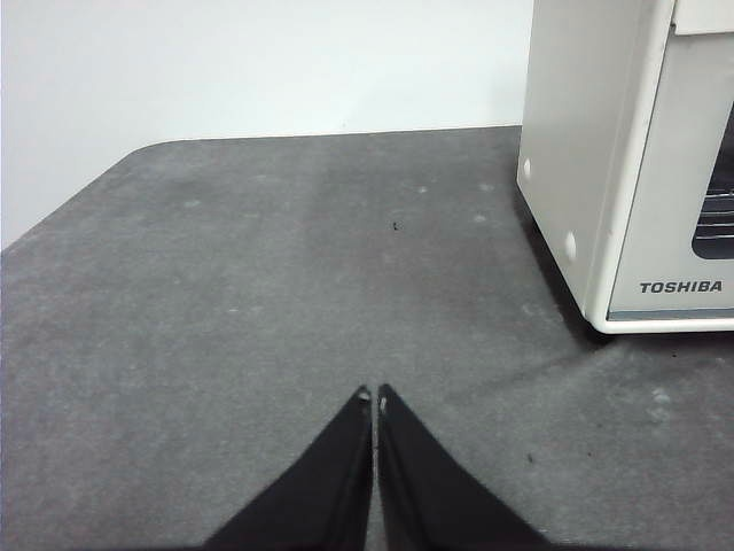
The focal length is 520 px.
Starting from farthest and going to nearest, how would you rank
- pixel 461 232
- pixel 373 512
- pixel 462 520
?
pixel 461 232, pixel 373 512, pixel 462 520

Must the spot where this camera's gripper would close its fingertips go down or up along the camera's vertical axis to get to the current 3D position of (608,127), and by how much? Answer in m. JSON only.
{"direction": "up", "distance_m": 0.097}

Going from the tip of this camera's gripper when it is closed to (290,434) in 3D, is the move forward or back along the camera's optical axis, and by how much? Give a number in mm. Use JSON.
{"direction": "forward", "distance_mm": 138}

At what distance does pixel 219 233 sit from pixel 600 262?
331 millimetres

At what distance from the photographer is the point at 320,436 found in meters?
0.09

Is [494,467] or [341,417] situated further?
[494,467]

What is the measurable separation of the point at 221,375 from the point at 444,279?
17.1 centimetres

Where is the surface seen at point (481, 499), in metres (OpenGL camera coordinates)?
(0.015, -0.032, -0.074)

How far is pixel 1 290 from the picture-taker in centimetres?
41.1

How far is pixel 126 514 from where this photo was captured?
238 millimetres

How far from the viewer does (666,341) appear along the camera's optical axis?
1.028 feet

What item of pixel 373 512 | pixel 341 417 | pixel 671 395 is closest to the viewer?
pixel 341 417

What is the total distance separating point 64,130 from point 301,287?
1.675 ft

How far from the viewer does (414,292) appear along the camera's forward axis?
37.4cm

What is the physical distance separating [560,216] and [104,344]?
30.6 cm

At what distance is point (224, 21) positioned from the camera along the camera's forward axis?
62.1 centimetres

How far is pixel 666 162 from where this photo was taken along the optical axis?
9.13 inches

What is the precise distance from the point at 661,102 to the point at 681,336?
16.1cm

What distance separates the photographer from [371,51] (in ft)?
2.08

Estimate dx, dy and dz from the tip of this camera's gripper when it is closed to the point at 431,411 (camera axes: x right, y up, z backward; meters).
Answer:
(0.030, -0.045, -0.145)

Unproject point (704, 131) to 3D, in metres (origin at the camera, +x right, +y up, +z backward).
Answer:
(0.141, 0.062, -0.224)

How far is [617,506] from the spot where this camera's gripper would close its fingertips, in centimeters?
15.9

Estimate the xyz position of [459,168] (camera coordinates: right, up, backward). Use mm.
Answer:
(91, 119, -570)

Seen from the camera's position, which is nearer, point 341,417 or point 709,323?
point 341,417

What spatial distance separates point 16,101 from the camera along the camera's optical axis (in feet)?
2.21

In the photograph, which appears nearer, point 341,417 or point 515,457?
point 341,417

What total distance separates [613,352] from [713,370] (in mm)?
52
